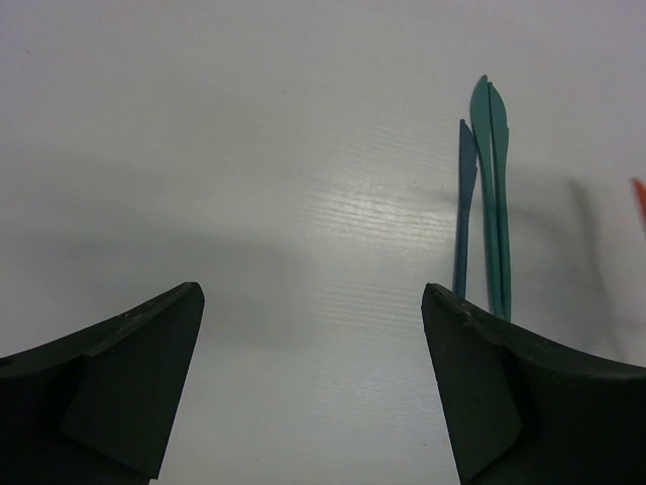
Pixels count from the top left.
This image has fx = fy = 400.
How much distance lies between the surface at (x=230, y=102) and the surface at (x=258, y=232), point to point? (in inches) My estimate is 3.6 in.
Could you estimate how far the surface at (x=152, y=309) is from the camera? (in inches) Its depth is about 4.5 in.
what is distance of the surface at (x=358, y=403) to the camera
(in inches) Roughly 12.0 in from the viewpoint.
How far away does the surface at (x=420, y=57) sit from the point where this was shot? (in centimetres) Somewhere near 28.9 cm.
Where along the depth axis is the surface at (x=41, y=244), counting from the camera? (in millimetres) Estimated at 262 mm.
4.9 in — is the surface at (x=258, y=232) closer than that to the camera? no
